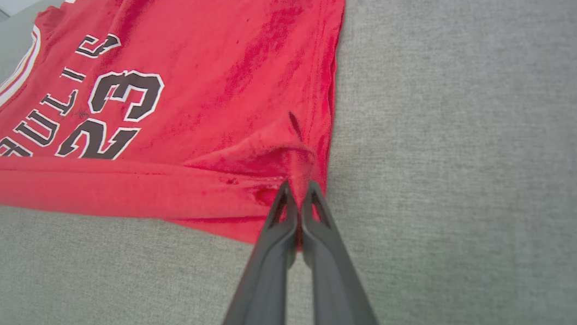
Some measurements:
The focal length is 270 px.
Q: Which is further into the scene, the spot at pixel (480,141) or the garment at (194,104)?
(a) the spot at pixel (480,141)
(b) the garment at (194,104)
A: (b)
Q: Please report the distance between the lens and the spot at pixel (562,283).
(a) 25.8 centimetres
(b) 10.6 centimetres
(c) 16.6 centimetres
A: (b)
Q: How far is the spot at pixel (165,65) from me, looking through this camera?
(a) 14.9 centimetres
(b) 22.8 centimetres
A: (b)
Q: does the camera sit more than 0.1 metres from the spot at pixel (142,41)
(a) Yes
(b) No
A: (a)
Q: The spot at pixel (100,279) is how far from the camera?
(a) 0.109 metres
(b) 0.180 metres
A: (b)
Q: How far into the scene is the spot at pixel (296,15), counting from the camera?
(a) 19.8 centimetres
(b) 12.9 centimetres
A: (a)
